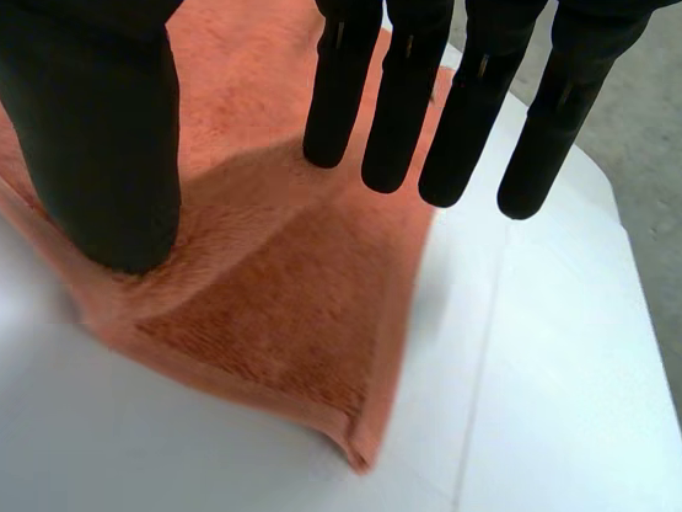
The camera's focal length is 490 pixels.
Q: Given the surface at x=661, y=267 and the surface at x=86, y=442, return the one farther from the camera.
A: surface at x=661, y=267
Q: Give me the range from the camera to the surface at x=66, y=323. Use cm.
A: 12.3
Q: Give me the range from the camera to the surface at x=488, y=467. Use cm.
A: 16.7
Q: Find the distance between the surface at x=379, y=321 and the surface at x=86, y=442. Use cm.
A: 10.1
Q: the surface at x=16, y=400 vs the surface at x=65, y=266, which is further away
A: surface at x=65, y=266
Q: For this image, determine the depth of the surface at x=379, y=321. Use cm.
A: 17.8
